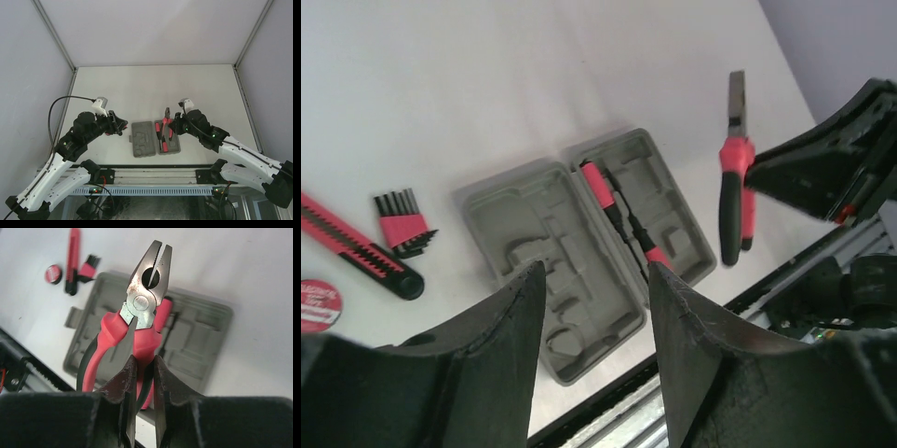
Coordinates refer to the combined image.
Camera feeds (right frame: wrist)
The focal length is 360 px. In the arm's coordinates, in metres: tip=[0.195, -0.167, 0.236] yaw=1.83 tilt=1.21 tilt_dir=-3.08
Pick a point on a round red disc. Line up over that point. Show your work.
Round red disc: at (315, 303)
Spot straight below the gripper: (489, 304)
Offset right in the image ≈ -0.133 m
Offset up in the image ≈ -0.004 m
Image right, in the arm's axes = (cos(yaw), sin(yaw)) = (cos(1.83), sin(1.83)) = (-0.256, 0.967)
Image up, in the arm's axes = (-sin(yaw), cos(yaw)) = (-0.967, -0.256)
Move = offset right × image right + offset up × image up = -0.133 × (-0.256, 0.967) + (-0.004) × (-0.967, -0.256) = (0.038, -0.128) m
New position = tip + move = (0.195, -0.167) + (0.038, -0.128) = (0.233, -0.295) m
Length of the move = √(0.038² + (-0.128)²) = 0.134 m
Lined up before the move (within 0.02 m)? 0.134 ≥ 0.02, so no
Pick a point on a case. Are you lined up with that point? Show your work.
Case: at (508, 217)
Spot straight below the gripper: (489, 304)
Offset right in the image ≈ 0.011 m
Offset up in the image ≈ 0.087 m
Image right, in the arm's axes = (cos(yaw), sin(yaw)) = (cos(1.83), sin(1.83)) = (-0.256, 0.967)
Image up, in the arm's axes = (-sin(yaw), cos(yaw)) = (-0.967, -0.256)
Move = offset right × image right + offset up × image up = 0.011 × (-0.256, 0.967) + 0.087 × (-0.967, -0.256) = (-0.087, -0.012) m
New position = tip + move = (0.195, -0.167) + (-0.087, -0.012) = (0.108, -0.179) m
Length of the move = √((-0.087)² + (-0.012)²) = 0.088 m
Lined up (within 0.02 m)? 0.088 ≥ 0.02, so no
